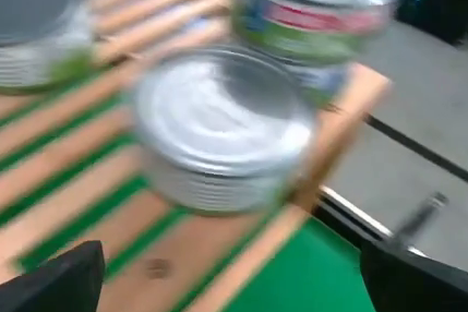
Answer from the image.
Am I right that the silver-topped can near (224,115) is wider than 100mm?
no

Camera distance of the tin near (18,38)? A rough figure will do.
Somewhere near 177mm.

